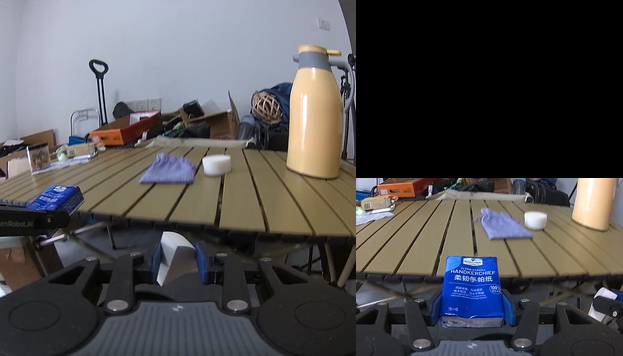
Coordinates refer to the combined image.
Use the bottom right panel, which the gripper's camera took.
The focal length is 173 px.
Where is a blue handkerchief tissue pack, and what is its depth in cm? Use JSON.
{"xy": [473, 288], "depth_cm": 14.3}
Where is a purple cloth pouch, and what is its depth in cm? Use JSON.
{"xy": [503, 224], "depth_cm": 39.7}
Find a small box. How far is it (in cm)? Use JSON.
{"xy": [377, 202], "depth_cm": 58.4}
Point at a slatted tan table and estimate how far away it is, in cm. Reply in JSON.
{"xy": [428, 239], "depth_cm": 33.4}
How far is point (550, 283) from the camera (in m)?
0.229
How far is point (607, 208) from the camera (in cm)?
40.5
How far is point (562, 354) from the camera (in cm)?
4.8
